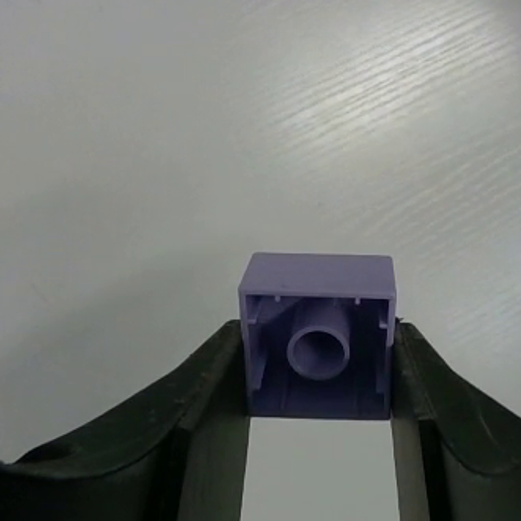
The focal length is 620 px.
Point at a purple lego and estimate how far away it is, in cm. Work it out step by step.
Position in the image: (317, 312)
Edges: (314, 418), (318, 256)
Size in the image = sqrt((318 - 314)^2 + (418 - 256)^2) = 162 px
True size ≈ 3.5 cm
Depth = focal length * true size / size in the image = 620 * 3.5 / 162 = 13.4 cm
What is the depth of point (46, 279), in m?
0.289
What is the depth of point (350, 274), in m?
0.128
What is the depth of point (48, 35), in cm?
27.4
